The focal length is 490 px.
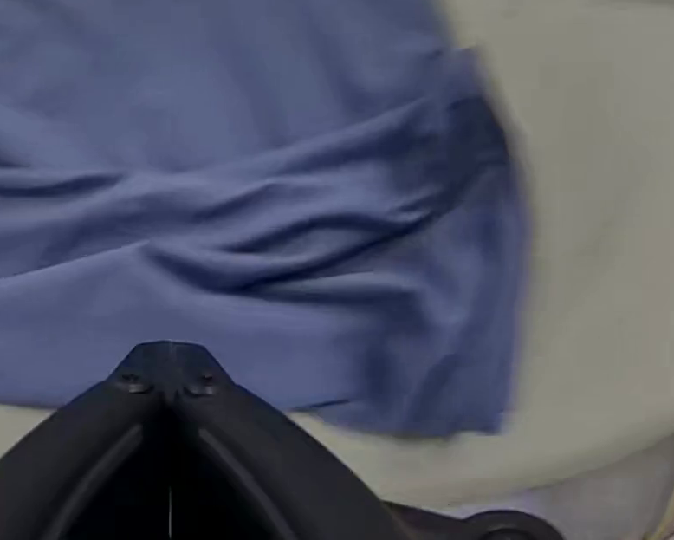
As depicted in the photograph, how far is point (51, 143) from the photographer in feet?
0.69

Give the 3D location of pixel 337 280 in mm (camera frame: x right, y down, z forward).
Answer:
(0, 4, 211)

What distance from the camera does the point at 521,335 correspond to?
22.2 centimetres

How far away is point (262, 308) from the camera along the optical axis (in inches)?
8.09

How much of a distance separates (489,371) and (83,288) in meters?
0.17

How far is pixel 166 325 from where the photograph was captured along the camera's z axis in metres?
0.20

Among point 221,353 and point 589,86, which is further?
point 589,86

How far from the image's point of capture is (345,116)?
23.7 cm

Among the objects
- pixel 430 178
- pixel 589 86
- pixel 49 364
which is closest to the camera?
pixel 49 364

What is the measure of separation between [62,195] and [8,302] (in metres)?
0.06

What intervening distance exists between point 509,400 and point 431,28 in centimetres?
20.0

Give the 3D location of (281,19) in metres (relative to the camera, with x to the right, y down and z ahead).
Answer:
(-0.026, -0.139, 0.251)

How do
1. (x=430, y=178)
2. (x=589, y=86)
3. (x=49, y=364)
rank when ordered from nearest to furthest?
(x=49, y=364)
(x=430, y=178)
(x=589, y=86)

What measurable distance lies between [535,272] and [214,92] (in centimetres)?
18.2

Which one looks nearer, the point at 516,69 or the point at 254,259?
the point at 254,259

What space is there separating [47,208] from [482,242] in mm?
203

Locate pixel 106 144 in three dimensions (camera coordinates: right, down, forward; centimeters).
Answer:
(-11.1, -6.0, 21.5)

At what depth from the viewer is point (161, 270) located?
0.669 feet

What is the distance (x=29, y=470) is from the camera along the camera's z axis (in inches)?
2.52

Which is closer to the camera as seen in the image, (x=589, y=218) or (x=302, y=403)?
(x=302, y=403)

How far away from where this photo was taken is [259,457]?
0.08 metres

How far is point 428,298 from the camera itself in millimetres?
211

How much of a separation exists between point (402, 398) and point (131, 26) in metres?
0.24
